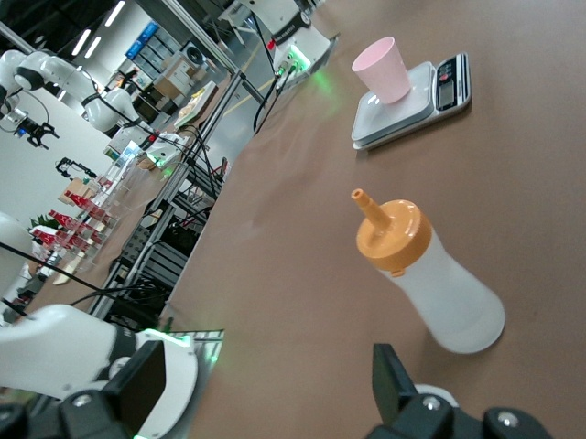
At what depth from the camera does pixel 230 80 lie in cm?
201.8

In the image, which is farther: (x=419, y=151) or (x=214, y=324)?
(x=214, y=324)

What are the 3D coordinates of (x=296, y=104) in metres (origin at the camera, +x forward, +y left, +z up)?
(1.030, -0.002, 0.339)

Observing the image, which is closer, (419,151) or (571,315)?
(571,315)

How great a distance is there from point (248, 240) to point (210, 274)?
117 millimetres

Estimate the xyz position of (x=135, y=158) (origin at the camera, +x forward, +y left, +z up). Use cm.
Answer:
(222.0, 100.9, 39.3)

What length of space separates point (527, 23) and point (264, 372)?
26.14 inches

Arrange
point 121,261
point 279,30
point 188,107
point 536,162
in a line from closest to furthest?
point 536,162
point 279,30
point 121,261
point 188,107

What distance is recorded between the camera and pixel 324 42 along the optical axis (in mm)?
1114

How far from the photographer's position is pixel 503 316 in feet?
1.025

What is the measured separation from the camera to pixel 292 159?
0.821 m

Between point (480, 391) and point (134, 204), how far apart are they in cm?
171.2

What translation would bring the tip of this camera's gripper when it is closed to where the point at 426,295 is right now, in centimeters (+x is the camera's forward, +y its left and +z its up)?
(10.2, -10.9, 0.3)

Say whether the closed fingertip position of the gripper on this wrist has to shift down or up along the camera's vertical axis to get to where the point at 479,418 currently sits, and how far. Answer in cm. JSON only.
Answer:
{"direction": "down", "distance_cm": 10.0}

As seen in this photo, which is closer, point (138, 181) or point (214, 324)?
point (214, 324)

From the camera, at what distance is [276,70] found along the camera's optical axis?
1.157 m

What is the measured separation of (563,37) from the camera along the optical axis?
0.484m

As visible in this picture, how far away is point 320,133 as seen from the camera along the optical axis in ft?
2.640

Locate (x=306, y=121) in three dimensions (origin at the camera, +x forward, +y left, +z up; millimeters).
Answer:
(902, -28, 254)

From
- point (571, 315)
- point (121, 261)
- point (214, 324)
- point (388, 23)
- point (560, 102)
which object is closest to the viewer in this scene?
point (571, 315)

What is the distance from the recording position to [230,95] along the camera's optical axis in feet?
6.335

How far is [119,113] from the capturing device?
1.612 m

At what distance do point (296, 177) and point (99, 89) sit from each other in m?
1.293

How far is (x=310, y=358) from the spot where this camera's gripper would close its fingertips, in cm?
30.5

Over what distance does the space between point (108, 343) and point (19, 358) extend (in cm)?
10.2

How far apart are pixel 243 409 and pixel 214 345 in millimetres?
150

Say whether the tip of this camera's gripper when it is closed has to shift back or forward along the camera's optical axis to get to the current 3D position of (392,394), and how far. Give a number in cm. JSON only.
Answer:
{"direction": "back", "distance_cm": 4.5}
